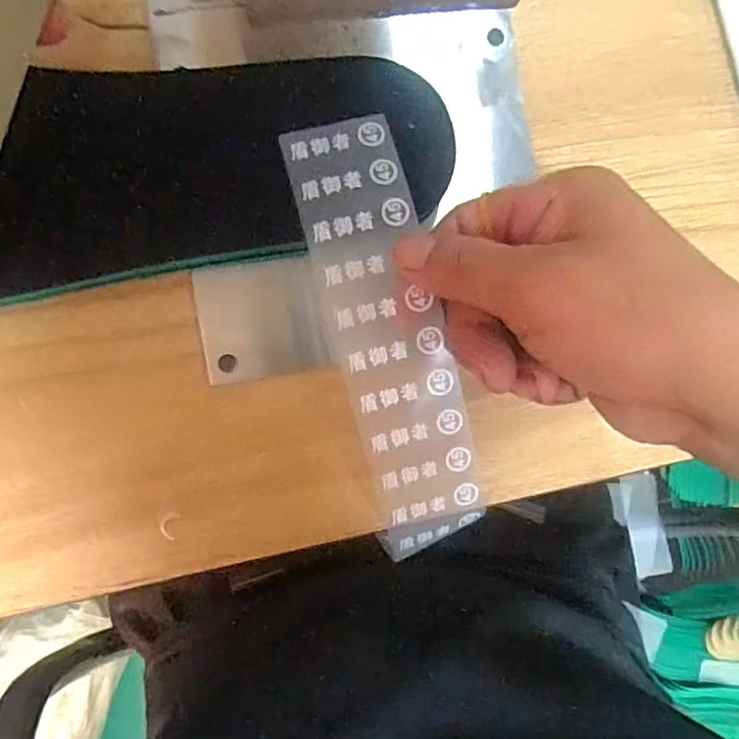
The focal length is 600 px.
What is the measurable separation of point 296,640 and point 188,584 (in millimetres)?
102

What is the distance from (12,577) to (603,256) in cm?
23.0

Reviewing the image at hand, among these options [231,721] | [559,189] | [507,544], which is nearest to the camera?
[559,189]

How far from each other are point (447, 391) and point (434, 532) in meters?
0.063

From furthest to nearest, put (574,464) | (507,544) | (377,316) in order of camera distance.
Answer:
1. (507,544)
2. (574,464)
3. (377,316)

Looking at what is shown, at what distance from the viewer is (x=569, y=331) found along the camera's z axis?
17.5cm

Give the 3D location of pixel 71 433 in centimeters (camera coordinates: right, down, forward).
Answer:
(-11.2, 2.4, 22.5)

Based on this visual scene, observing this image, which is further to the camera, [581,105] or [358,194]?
[581,105]

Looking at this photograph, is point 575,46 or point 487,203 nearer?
point 487,203

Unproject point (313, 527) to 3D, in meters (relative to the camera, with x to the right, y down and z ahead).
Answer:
(-0.022, 0.062, 0.237)

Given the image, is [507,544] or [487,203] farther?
[507,544]

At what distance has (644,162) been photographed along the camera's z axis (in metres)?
0.260

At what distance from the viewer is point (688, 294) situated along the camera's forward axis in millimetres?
162

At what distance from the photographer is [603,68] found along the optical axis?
0.854ft

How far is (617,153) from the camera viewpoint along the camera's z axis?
258 mm

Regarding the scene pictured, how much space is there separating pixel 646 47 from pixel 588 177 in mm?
119

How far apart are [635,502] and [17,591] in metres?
0.534

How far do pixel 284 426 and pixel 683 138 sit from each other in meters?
0.211

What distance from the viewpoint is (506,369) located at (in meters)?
0.201

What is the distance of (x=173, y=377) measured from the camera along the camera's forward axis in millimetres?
231

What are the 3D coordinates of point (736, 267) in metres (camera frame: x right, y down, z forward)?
(0.161, -0.045, 0.265)

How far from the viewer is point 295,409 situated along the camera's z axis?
237mm

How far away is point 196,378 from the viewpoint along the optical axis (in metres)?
0.233
